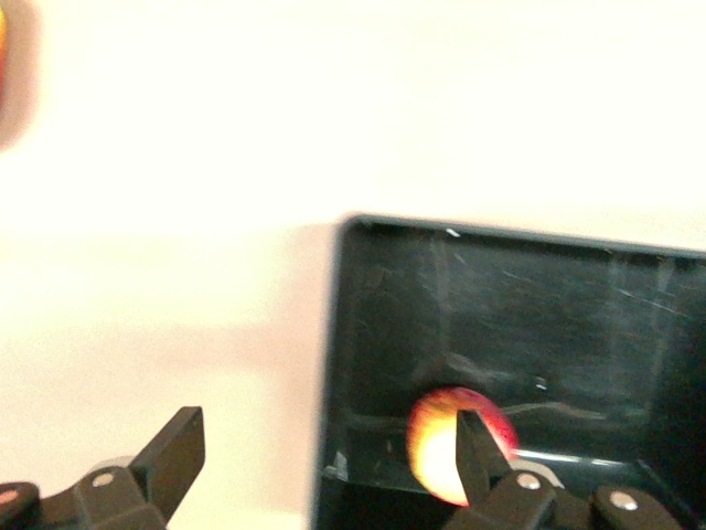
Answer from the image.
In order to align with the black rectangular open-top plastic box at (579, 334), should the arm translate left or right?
right
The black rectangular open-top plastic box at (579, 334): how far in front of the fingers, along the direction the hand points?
approximately 0.156 m
